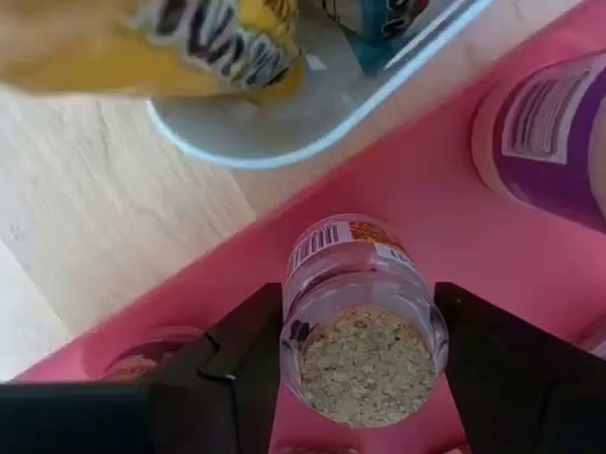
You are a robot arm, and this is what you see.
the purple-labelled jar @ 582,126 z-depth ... 8cm.
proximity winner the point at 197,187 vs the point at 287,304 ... The point at 287,304.
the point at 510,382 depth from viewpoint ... 7cm.
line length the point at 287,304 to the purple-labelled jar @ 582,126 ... 7cm.
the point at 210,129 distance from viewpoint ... 15cm.
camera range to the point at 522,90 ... 11cm.
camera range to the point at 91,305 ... 17cm.
